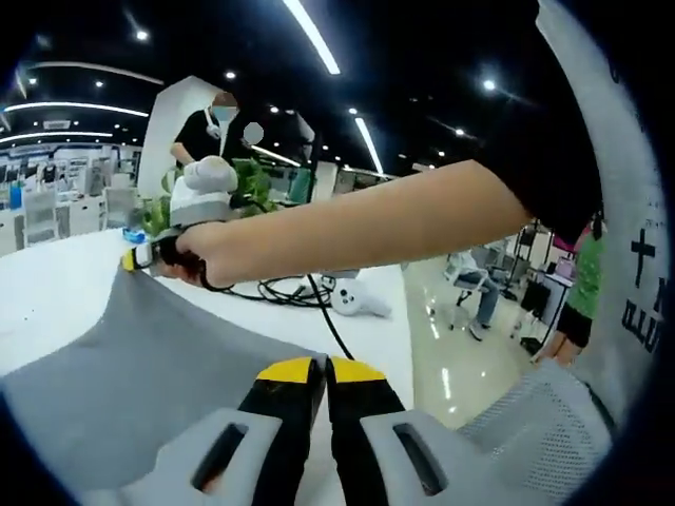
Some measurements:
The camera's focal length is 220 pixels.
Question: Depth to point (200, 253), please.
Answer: About 173 millimetres from the camera.

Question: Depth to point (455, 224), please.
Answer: About 140 millimetres from the camera.

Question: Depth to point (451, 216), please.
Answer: About 138 millimetres from the camera.

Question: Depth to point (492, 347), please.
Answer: About 1806 millimetres from the camera.

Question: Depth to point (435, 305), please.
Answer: About 2743 millimetres from the camera.

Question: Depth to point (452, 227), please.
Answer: About 141 millimetres from the camera.

